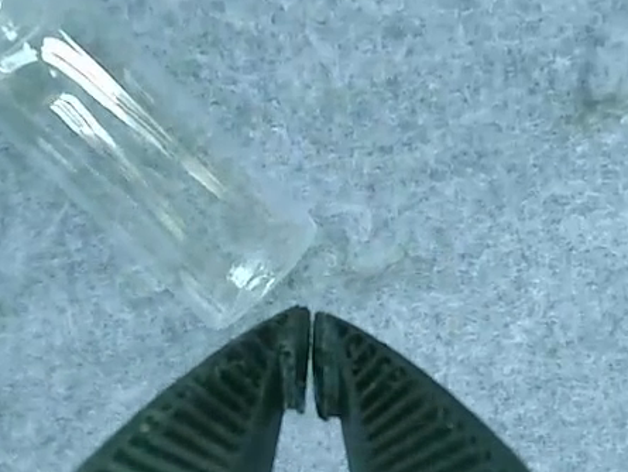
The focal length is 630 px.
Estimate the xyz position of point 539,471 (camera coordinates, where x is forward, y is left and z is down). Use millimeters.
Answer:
(220, -78, 82)

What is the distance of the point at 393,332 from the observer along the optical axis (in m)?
0.207

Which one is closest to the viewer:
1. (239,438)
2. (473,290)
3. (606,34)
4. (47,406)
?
(239,438)

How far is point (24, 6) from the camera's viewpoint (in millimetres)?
185

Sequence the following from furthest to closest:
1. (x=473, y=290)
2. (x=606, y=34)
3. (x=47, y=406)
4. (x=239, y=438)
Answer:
(x=47, y=406) > (x=473, y=290) > (x=606, y=34) > (x=239, y=438)

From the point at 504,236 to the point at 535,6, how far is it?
0.225 ft

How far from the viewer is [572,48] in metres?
0.177

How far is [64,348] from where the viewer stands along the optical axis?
0.710ft

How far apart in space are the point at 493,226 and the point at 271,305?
0.246 feet

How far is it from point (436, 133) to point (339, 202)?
1.43 inches

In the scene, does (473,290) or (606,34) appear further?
(473,290)

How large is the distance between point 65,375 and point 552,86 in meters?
0.180

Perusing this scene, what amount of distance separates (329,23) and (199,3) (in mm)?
37

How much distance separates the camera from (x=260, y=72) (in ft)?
0.606

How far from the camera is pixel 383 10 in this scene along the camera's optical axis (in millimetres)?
178

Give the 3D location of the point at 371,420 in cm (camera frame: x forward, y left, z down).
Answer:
(9.9, -0.9, 2.8)

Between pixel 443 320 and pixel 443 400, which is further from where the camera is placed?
pixel 443 320

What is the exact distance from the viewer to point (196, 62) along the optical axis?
186 millimetres

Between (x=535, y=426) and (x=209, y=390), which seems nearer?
(x=209, y=390)

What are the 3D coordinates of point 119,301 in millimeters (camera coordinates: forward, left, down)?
(210, 62, 21)

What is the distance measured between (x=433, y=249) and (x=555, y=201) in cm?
4.0

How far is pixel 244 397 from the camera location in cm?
10.4

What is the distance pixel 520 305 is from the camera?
202 mm
